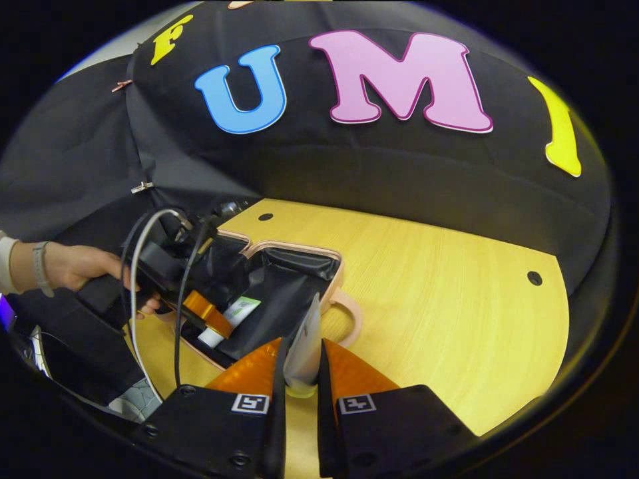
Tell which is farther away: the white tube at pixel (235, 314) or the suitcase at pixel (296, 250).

the suitcase

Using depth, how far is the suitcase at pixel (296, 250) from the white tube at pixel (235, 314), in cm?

roughly 20.7 cm

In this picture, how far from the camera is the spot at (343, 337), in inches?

roughly 13.2 in

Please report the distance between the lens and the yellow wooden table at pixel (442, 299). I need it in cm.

roughly 36.5 cm

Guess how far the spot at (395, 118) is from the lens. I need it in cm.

roughly 37.1 cm

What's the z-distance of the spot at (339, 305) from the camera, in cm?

roughly 39.5 cm

